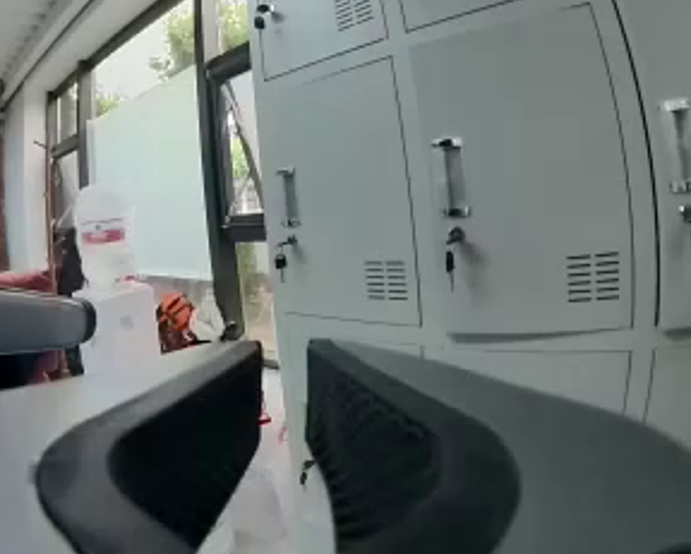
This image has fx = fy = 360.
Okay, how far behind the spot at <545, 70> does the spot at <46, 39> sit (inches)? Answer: That's about 61.1 inches.
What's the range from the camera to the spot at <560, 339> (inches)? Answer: 19.2 inches.
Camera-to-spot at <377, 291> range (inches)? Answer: Depth: 23.7 inches.
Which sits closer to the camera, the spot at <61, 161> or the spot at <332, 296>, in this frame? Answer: That's the spot at <332, 296>.
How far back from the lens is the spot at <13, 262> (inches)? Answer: Looks like 127.1 inches.
